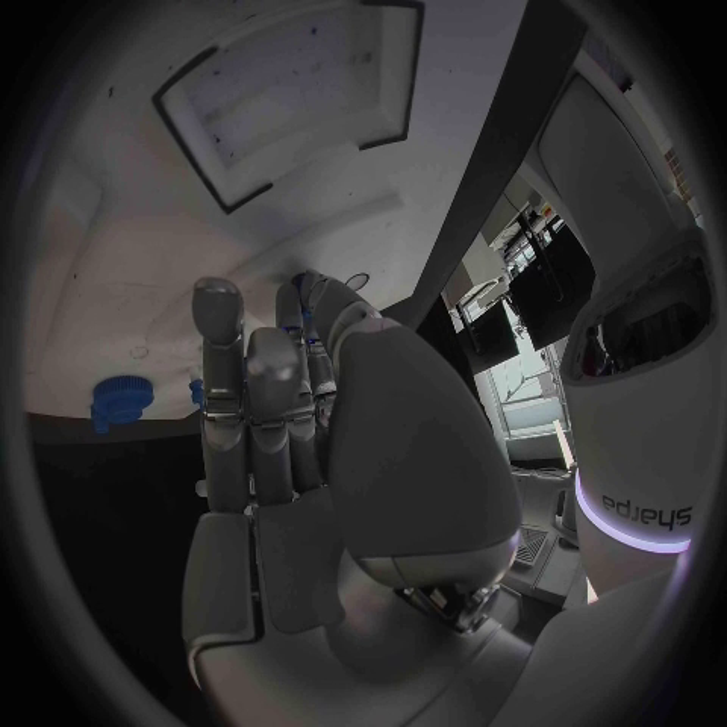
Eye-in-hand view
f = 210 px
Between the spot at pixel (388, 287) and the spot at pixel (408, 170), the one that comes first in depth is the spot at pixel (408, 170).
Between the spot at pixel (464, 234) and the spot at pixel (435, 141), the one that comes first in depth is the spot at pixel (435, 141).
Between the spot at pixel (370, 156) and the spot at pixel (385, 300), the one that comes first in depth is the spot at pixel (370, 156).
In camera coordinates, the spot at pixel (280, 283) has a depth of 121 mm.
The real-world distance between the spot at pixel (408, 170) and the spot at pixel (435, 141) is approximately 20 mm.
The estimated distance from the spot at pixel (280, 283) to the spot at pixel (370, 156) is 79 mm.
